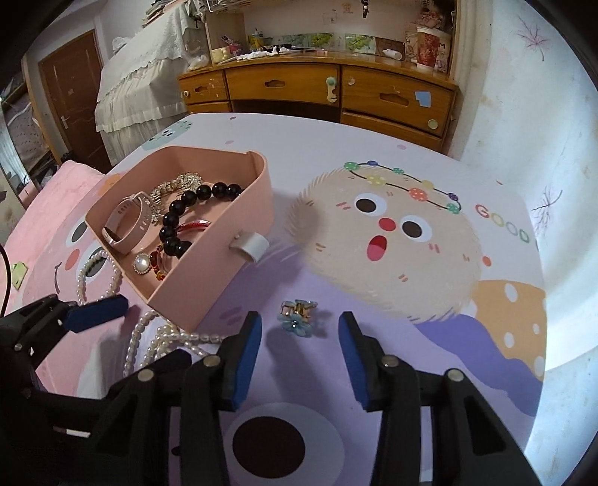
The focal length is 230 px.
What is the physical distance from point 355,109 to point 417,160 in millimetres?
501

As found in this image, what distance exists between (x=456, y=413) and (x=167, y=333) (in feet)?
0.521

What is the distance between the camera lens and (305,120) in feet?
1.016

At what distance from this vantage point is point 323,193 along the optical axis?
202 millimetres

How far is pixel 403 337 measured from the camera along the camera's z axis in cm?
12.5

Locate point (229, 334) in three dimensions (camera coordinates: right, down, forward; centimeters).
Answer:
(-4.4, 4.8, 13.3)

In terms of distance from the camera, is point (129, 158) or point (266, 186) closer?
point (266, 186)

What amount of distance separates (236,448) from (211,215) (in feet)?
0.600

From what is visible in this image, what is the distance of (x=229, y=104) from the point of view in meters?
0.794

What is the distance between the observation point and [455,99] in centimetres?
40.3

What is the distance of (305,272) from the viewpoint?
0.156 m

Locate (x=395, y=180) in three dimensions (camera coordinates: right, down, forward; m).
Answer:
(0.098, -0.079, 0.211)

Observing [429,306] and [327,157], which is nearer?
[429,306]

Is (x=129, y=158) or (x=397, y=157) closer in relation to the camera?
(x=397, y=157)

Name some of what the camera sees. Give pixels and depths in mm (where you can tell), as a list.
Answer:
- white loop handle [250,245]: 133 mm
- covered bed [138,86]
- black bead bracelet [179,213]
- blue flower clip [296,318]: 126 mm
- pink box [209,283]: 134 mm

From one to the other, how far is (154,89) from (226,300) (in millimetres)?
1299

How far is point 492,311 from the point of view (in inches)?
4.90

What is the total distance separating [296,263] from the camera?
161 mm
